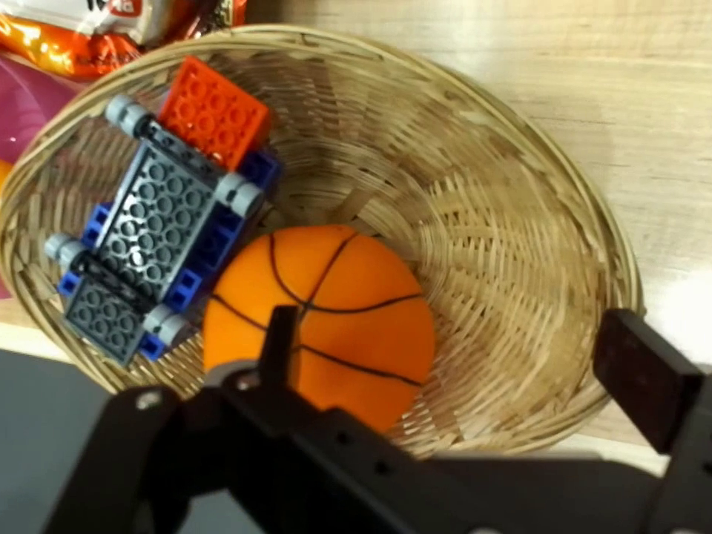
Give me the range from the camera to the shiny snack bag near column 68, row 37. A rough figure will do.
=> roughly 22 cm
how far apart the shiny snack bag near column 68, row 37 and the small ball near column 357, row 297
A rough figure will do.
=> roughly 16 cm
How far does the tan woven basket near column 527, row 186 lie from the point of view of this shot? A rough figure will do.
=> roughly 18 cm
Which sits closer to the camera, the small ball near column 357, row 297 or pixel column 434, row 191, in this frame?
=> the small ball near column 357, row 297
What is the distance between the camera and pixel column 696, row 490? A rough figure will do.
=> roughly 8 cm
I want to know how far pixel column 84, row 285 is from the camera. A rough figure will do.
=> roughly 19 cm
